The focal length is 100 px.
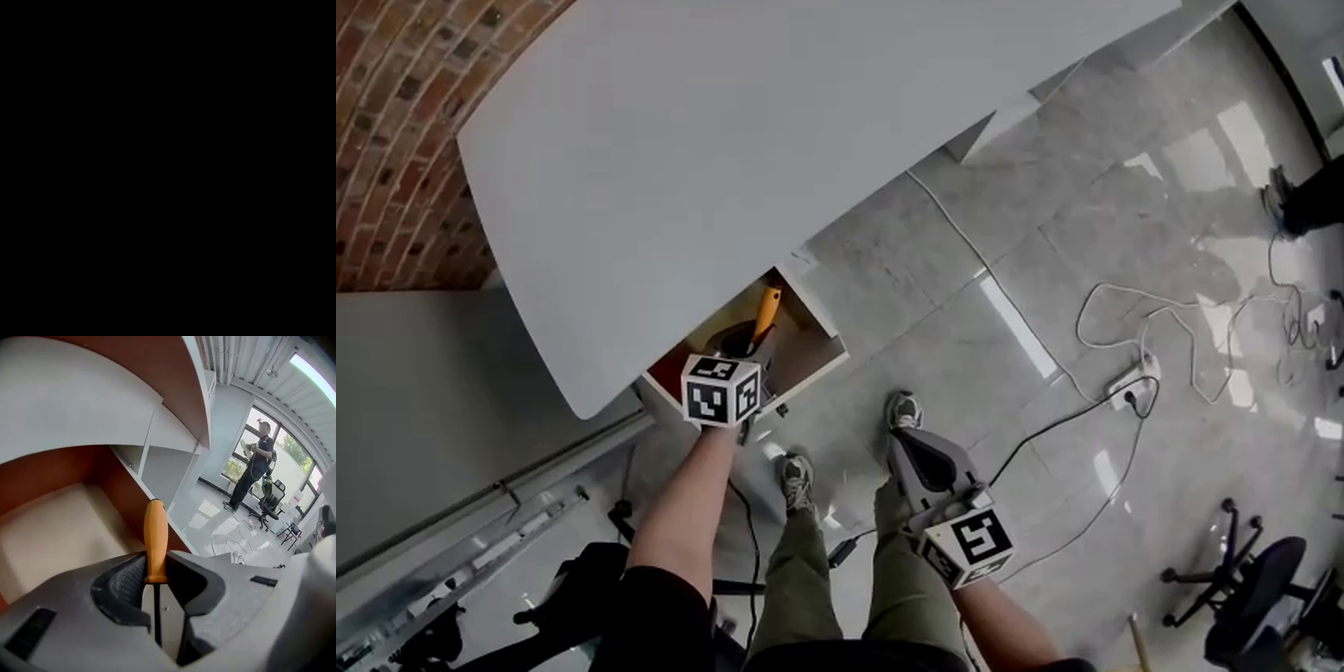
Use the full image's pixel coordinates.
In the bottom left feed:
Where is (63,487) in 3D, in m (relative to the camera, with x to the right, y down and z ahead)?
(-0.212, -0.034, 0.138)

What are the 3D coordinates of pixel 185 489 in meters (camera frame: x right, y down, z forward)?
(0.298, -0.250, 1.677)

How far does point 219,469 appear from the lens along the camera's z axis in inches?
96.93

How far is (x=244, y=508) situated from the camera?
246.3 cm

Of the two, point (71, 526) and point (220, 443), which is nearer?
point (71, 526)

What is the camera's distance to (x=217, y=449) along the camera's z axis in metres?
2.26

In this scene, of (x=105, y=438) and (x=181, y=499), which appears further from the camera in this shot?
(x=181, y=499)

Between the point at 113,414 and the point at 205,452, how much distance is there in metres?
1.53

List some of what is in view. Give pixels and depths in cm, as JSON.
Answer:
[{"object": "screwdriver", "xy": [156, 532], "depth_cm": 9.9}]

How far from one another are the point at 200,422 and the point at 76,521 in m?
0.32

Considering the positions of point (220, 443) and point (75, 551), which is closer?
point (75, 551)

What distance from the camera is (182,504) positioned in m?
1.39

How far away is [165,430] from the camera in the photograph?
165 mm

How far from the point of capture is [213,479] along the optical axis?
2634 millimetres

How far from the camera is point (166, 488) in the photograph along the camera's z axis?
0.76 metres

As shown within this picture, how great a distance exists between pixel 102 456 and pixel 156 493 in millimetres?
661

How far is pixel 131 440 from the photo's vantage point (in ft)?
0.34

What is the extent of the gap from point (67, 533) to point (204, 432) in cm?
42.1
